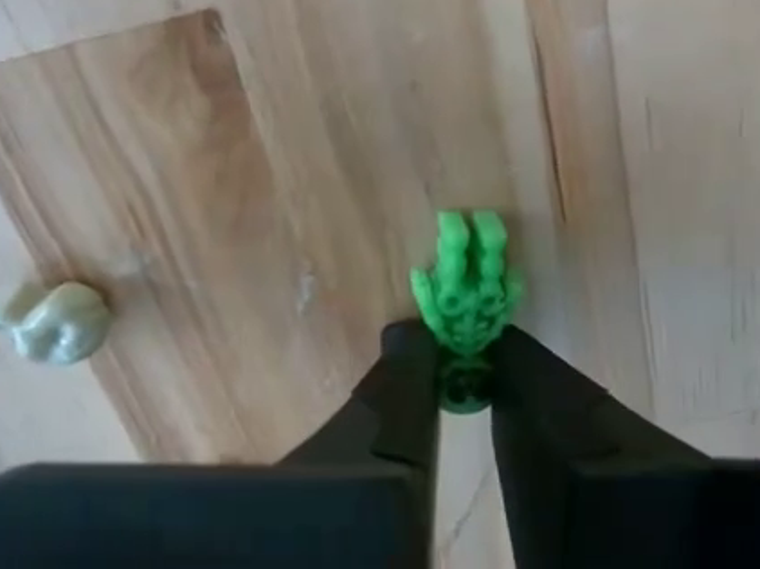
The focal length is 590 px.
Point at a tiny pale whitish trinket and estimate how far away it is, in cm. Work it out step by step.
Location: (54, 323)
Edge pixels: (42, 289), (42, 361)
Size in the image = 361 - 289 = 72 px
True size ~ 1.2 cm
Distance from the camera = focal length * true size / size in the image = 590 * 1.2 / 72 = 9.8 cm
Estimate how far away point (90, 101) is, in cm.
8.9
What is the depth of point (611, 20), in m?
0.089
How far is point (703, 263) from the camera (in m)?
0.108
